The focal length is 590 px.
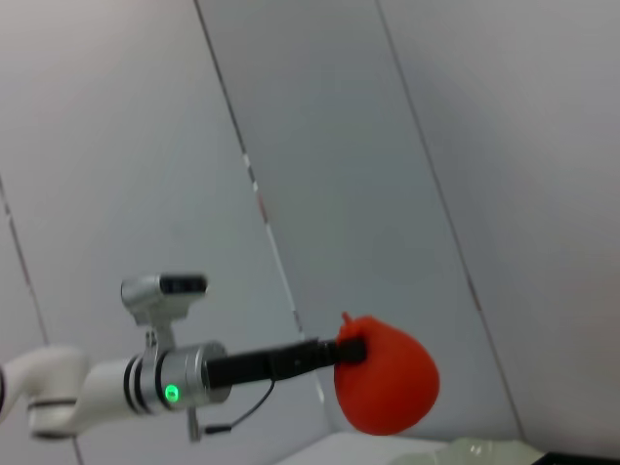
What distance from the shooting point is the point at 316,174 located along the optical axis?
93.7 cm

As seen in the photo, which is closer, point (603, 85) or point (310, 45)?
point (603, 85)

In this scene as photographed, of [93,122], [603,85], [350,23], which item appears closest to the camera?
[603,85]

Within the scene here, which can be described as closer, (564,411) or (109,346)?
(564,411)

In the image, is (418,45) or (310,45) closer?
(418,45)

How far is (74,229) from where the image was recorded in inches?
35.61

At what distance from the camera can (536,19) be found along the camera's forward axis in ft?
2.005

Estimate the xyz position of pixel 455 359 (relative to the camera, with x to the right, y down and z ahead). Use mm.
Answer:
(194, 170, 789)

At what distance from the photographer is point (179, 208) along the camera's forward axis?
99.2cm

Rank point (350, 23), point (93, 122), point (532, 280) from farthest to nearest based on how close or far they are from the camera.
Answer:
point (93, 122) > point (350, 23) > point (532, 280)

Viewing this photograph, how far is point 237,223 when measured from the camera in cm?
104.0

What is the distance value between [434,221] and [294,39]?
367mm

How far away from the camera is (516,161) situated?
66.0cm

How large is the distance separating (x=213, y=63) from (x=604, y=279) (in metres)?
0.757

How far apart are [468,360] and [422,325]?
80mm

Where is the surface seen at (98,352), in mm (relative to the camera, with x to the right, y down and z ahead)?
(-314, 178, 886)

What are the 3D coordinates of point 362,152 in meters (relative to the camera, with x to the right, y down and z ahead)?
(0.076, -0.114, 0.847)

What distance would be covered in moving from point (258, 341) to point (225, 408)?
121 mm

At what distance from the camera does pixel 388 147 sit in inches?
31.81

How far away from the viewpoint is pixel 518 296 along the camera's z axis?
69.5 cm

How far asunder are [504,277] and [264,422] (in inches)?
19.58

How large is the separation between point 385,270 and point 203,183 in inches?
14.36

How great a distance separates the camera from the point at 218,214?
1.024 m
